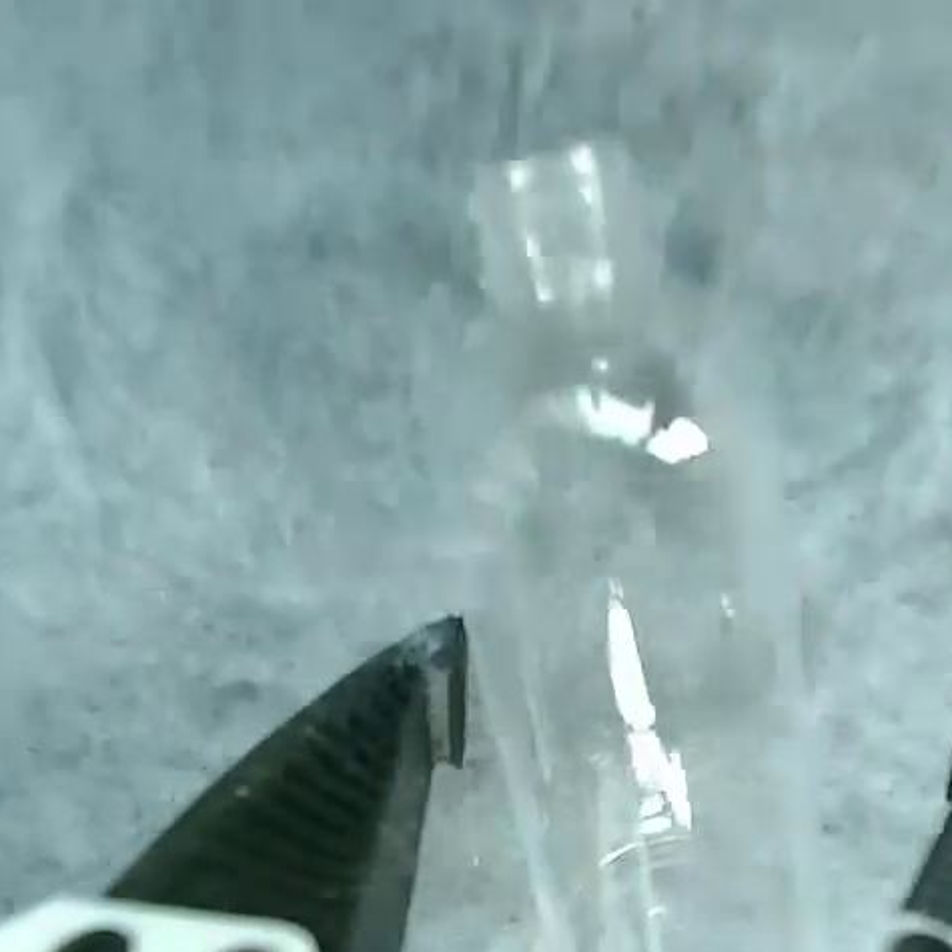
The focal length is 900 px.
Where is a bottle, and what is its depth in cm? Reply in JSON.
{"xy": [636, 612], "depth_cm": 13.8}
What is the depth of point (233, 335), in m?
0.124
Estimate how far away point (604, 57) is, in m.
0.110
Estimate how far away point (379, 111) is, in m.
0.113
